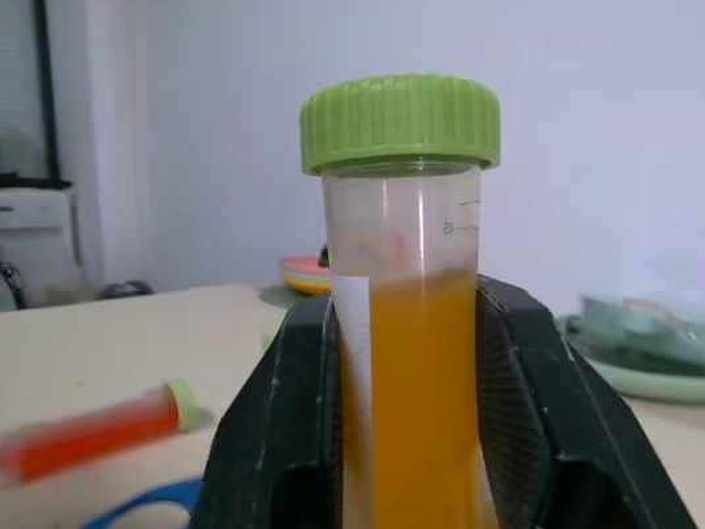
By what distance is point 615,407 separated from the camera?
0.062 metres

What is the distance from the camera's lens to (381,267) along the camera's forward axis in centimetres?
7.6

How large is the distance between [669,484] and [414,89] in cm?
5.7

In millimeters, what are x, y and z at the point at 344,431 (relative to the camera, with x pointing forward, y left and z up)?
(82, 1, -26)

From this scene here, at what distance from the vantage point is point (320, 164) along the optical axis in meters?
0.078

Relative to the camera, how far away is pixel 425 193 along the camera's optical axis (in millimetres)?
75

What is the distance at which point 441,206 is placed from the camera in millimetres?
76

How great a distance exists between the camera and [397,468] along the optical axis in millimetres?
80

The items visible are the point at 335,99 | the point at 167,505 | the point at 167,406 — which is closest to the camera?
the point at 335,99

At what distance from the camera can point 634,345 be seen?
0.423m

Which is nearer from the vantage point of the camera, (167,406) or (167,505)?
(167,505)

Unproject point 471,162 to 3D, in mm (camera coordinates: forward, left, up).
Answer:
(78, -18, 15)

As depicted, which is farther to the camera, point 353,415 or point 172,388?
point 172,388

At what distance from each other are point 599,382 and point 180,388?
12.95 inches

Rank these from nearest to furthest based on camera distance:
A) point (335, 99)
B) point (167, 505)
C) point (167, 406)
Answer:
point (335, 99) → point (167, 505) → point (167, 406)

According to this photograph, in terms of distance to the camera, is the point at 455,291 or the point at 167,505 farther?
the point at 167,505

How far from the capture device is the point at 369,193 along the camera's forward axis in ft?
0.251

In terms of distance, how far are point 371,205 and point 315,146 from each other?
0.040ft

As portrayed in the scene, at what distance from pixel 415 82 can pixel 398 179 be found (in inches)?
0.52

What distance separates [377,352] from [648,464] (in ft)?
0.119

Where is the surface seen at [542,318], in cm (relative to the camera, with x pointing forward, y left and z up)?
(7.5, -2.7, -0.8)

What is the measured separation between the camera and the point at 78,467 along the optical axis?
0.986 ft

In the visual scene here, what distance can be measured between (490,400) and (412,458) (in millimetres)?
15
